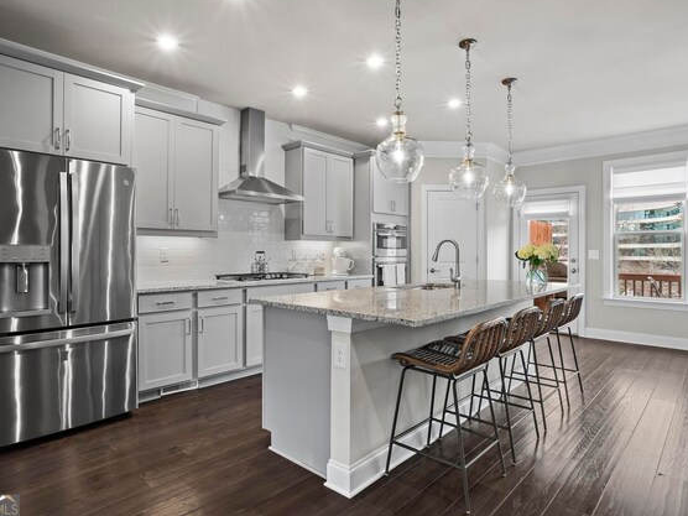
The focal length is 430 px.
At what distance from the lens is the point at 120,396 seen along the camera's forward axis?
120 inches

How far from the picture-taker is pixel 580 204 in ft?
20.3

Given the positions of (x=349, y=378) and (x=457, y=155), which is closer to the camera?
(x=349, y=378)

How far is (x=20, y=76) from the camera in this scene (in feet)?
8.97

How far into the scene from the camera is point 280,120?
5.02 m

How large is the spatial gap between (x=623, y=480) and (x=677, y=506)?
256 mm

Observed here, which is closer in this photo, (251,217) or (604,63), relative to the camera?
(604,63)

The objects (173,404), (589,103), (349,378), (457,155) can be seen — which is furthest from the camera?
(457,155)

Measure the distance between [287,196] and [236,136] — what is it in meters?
0.86

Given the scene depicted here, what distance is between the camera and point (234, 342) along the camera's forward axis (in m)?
3.93

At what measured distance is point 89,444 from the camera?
8.79 ft

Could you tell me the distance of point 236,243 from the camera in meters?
4.63

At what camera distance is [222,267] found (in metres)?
4.50

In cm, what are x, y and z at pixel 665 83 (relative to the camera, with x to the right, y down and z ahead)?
(296, -161, 401)

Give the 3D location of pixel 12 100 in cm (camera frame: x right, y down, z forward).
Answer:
(-213, -101, 271)

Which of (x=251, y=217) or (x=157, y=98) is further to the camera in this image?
(x=251, y=217)

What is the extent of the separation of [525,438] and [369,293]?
4.52 feet

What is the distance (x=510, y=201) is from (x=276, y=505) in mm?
3168

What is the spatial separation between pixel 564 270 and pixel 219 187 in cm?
509

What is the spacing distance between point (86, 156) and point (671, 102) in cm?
550

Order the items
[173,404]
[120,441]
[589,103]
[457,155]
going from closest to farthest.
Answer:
[120,441] < [173,404] < [589,103] < [457,155]

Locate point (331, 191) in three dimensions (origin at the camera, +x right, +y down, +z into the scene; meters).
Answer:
(-0.16, -0.83, 5.31)

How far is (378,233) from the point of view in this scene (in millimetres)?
5605
